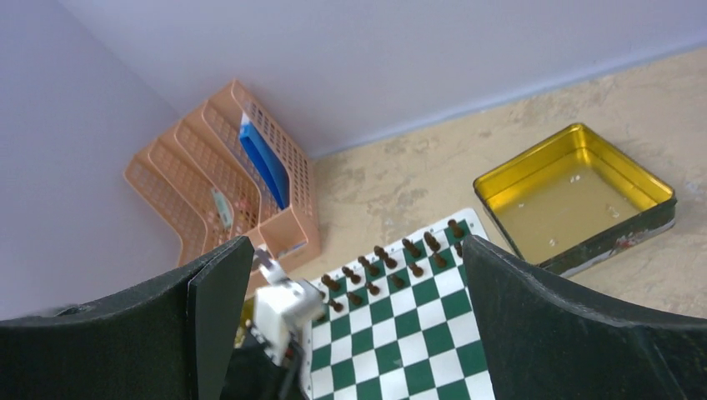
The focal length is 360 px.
Judging by eye, the gold tin near (x=575, y=202) is 48.0 centimetres from the camera.
With the gripper as reference, the board near (x=393, y=349) sits to the right.
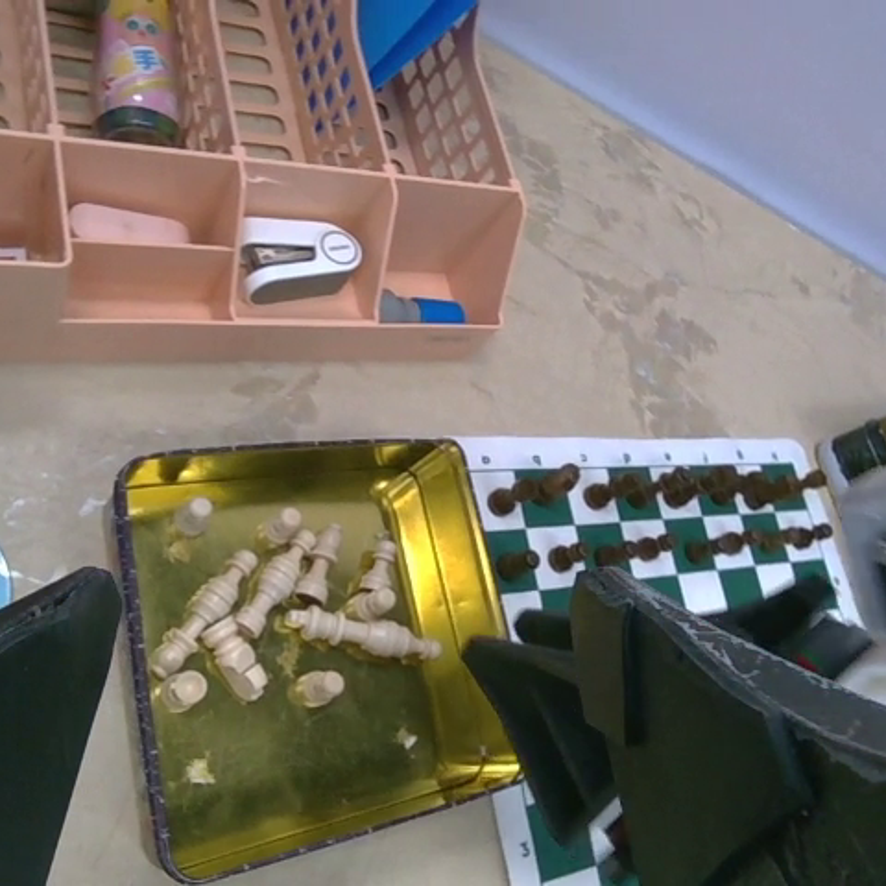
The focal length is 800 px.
Judging by eye, the gold tin near (x=347, y=766) is 37.5 centimetres from the camera.
With the gripper as reference, the gold tin near (x=347, y=766) sits to the left.
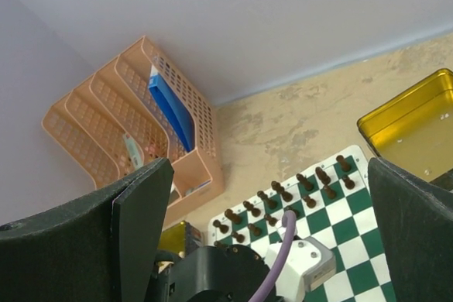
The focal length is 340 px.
Judging by eye, the board near (x=338, y=221) is 52.1 centimetres from the camera.
With the gripper as reference, the board near (x=338, y=221) sits to the right.
